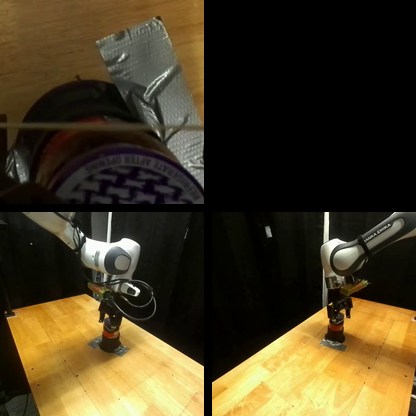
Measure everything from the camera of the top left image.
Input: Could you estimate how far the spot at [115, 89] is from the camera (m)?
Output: ~0.266 metres
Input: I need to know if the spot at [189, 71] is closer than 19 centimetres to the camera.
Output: no
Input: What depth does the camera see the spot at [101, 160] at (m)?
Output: ~0.149 metres
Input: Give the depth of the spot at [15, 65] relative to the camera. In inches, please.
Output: ~10.2 inches
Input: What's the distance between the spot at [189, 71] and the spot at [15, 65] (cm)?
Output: ~12.2 centimetres
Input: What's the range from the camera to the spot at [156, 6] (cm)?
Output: ~26.5 centimetres
